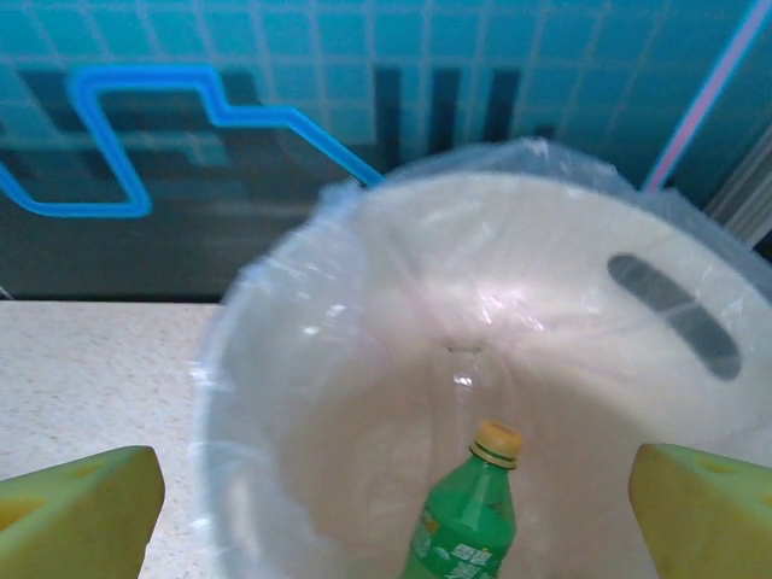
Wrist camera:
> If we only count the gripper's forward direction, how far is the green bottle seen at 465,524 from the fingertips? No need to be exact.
Approximately 13 centimeters.
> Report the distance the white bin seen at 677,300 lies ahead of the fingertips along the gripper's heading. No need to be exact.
Approximately 16 centimeters.
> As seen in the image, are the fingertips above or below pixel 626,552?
Above.
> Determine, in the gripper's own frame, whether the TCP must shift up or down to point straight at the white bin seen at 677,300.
Down.
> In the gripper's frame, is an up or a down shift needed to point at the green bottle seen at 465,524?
Down.
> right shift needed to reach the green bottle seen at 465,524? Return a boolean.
True
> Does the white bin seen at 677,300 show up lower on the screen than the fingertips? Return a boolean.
False.
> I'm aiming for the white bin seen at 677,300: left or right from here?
Right.
